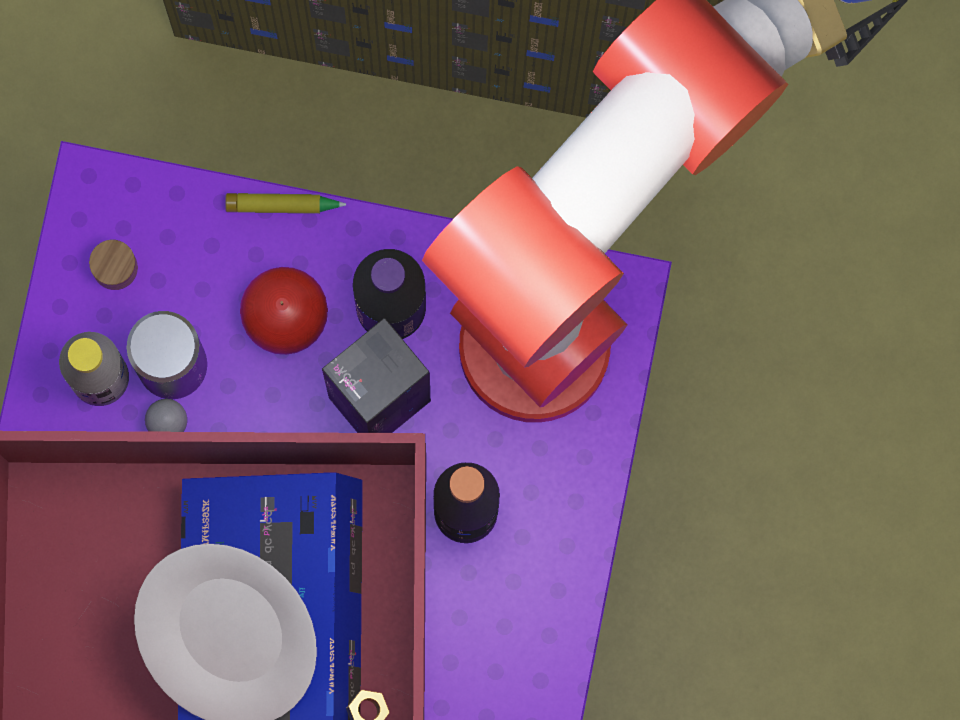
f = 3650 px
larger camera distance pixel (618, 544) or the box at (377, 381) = pixel (618, 544)
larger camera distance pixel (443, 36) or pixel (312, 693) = pixel (443, 36)
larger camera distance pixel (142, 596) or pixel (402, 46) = pixel (402, 46)
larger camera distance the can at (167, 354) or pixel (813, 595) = pixel (813, 595)
